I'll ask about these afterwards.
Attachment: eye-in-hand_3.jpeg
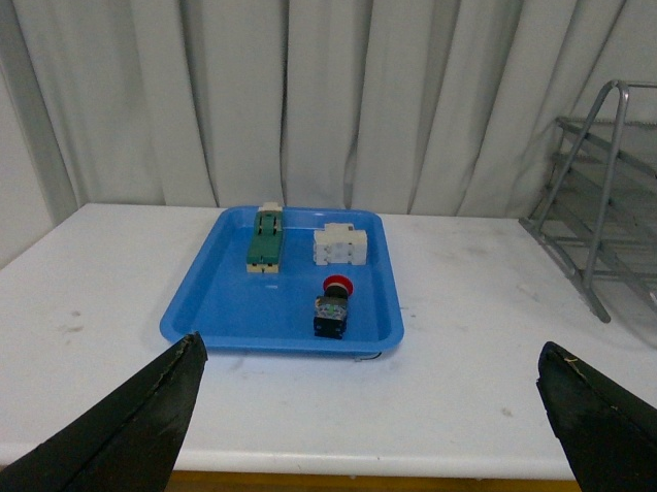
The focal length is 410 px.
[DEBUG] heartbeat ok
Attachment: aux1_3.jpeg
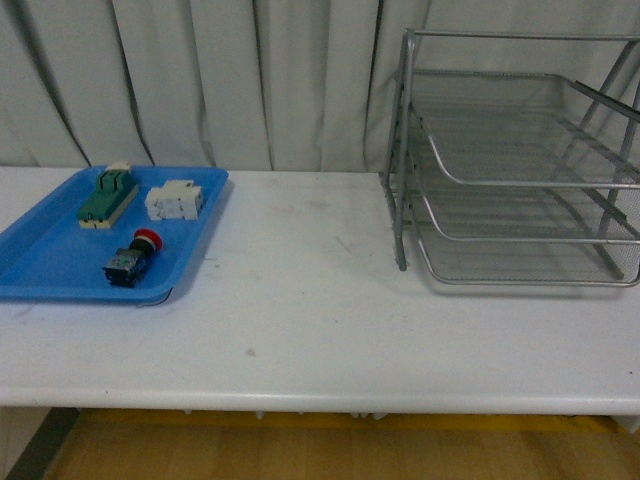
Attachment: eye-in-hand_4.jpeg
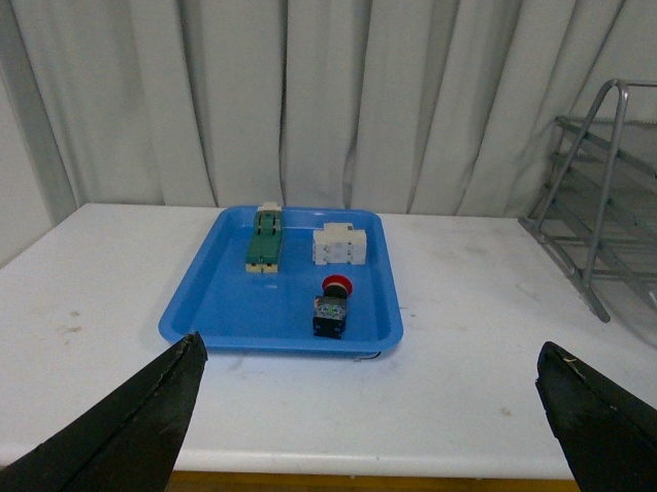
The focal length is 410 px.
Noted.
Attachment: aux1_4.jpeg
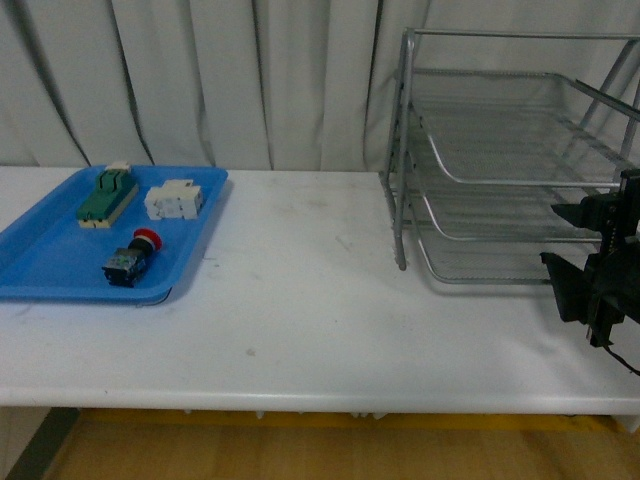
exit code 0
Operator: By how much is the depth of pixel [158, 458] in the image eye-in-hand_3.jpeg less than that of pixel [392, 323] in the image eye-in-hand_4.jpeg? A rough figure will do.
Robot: 375 mm
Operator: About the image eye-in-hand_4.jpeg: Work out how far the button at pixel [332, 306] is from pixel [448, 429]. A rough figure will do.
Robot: 174 mm
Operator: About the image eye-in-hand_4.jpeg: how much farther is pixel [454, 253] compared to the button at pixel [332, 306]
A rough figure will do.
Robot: 176 mm
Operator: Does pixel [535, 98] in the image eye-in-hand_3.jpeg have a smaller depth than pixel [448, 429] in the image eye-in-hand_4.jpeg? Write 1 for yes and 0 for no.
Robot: 0
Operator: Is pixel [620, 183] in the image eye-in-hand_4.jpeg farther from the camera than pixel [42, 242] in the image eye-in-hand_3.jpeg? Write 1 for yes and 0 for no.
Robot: 0
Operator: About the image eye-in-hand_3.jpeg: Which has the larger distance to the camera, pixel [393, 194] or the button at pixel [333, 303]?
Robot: pixel [393, 194]
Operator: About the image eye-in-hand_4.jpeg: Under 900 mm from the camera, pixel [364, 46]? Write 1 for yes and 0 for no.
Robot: 1
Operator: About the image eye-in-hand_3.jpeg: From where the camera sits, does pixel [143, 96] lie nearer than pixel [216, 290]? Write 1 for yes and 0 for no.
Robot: 0
